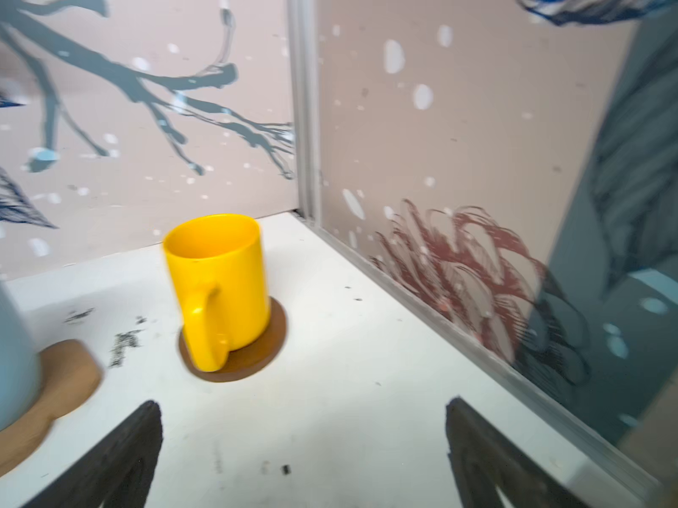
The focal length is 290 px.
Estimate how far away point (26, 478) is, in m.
0.194
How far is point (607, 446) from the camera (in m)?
0.236
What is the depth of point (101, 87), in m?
0.412
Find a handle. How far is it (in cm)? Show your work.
Location: (207, 339)
Edges: (196, 288), (212, 371)
Span in the image = √((212 − 196)² + (371 − 288)²) = 85 px
Real span ≈ 5.8 cm
Distance = focal length × real span / span in the image = 290 × 5.8 / 85 = 19.8 cm
